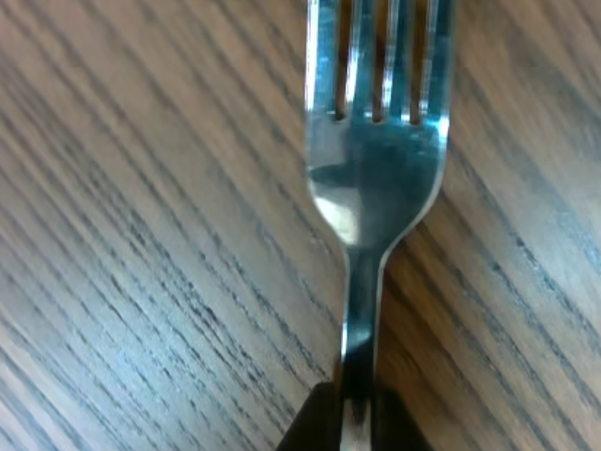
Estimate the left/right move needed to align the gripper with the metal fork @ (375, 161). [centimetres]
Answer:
Right: 0.4 centimeters
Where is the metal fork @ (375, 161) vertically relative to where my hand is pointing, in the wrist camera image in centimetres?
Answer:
Up: 4.7 centimeters
